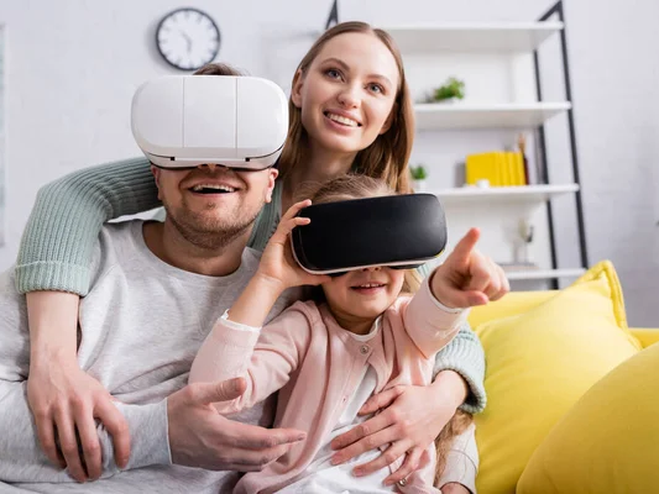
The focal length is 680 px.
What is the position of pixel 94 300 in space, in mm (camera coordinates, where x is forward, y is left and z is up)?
(1064, 368, -84)

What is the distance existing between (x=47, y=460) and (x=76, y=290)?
25 centimetres

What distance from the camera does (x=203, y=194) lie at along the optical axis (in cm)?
104

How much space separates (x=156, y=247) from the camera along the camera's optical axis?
46.5 inches

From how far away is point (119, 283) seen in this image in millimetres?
1095

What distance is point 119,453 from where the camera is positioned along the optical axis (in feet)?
3.01

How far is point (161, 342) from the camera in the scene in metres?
1.08

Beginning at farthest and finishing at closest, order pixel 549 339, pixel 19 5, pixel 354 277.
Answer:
pixel 19 5
pixel 549 339
pixel 354 277

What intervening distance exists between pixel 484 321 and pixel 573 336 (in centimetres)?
28

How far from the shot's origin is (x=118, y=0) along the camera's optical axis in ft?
10.7

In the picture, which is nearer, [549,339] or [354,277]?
[354,277]

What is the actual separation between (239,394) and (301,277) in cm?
25

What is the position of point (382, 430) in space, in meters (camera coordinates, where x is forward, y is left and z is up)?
(1.04, -0.08, -0.28)

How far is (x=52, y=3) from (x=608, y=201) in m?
2.90

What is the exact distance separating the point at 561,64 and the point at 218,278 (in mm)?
2922

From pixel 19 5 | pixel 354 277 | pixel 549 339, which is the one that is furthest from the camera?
pixel 19 5

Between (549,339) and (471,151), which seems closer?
(549,339)

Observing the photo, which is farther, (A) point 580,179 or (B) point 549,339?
(A) point 580,179

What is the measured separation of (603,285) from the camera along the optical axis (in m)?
1.54

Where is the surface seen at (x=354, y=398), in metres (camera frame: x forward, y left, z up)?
(1.08, -0.04, -0.24)

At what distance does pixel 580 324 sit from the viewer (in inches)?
53.1

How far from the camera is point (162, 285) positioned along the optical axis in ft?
3.66

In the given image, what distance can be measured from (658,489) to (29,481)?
804mm
